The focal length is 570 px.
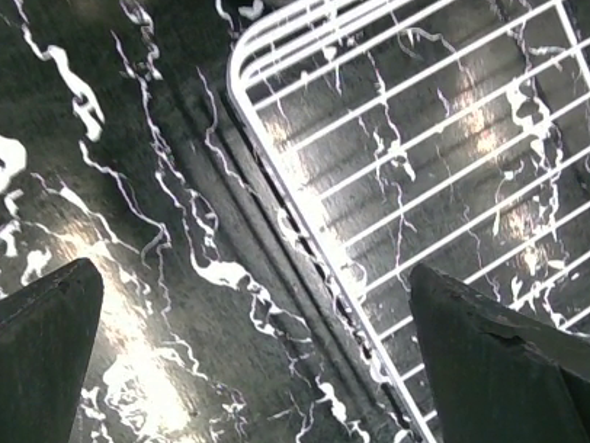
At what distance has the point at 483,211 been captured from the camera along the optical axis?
36.6 cm

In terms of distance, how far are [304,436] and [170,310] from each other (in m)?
0.12

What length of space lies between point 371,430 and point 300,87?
0.713 feet

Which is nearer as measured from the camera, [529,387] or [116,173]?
[529,387]

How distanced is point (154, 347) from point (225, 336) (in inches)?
1.62

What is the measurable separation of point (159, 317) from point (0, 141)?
12.8 centimetres

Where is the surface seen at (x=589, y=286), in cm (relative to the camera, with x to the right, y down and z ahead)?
(19.8, 4.4, 39.3)

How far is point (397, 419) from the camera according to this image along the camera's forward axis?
36.7cm

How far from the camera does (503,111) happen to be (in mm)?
361

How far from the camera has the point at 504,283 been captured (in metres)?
0.38

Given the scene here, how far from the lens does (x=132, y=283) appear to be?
315 mm

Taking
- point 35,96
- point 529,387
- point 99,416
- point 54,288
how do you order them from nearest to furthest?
1. point 529,387
2. point 54,288
3. point 35,96
4. point 99,416

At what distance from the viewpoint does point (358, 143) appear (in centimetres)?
33.9

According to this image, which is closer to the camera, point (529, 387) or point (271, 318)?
point (529, 387)

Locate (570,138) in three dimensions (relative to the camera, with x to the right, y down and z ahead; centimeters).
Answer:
(17.9, -5.4, 37.6)

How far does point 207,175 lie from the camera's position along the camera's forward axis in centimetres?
31.8

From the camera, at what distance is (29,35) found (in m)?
0.29

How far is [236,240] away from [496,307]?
0.23m

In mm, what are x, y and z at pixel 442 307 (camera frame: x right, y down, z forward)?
(32, 19, 128)

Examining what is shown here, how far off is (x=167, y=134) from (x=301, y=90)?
0.08m

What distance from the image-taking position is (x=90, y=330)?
5.42 inches

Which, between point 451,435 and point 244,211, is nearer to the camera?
point 451,435

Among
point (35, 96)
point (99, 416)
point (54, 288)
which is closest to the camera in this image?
point (54, 288)
